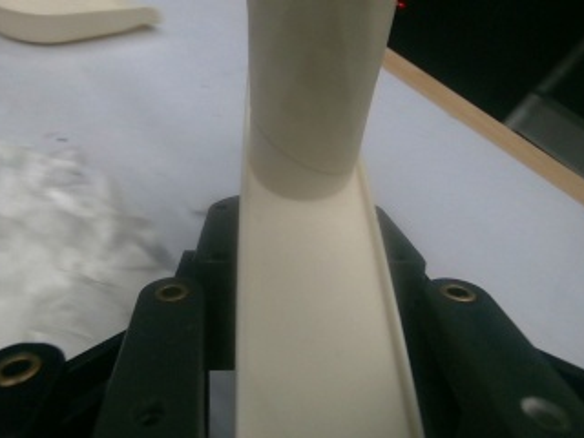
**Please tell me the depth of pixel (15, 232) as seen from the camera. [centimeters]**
The depth of pixel (15, 232) is 13.8 centimeters.

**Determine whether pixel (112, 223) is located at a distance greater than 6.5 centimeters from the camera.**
Yes.

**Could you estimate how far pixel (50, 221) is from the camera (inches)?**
Measured from the camera, pixel (50, 221) is 5.8 inches away.

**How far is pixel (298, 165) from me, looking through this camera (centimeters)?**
In camera coordinates, pixel (298, 165) has a depth of 9.2 centimeters.

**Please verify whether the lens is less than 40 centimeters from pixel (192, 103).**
Yes.

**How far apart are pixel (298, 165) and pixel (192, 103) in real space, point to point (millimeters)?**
The distance separating pixel (298, 165) and pixel (192, 103) is roughly 161 millimeters.

